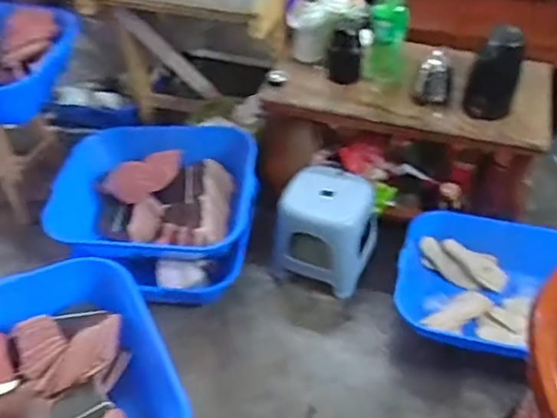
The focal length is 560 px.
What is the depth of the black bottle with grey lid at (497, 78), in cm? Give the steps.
Endpoints: (509, 24), (480, 119)
Real span ≈ 28.4 cm
Span in pixels = √((509 - 480)² + (119 - 24)²) = 99 px
Distance = focal length × real span / span in pixels = 560 × 28.4 / 99 = 160.6 cm
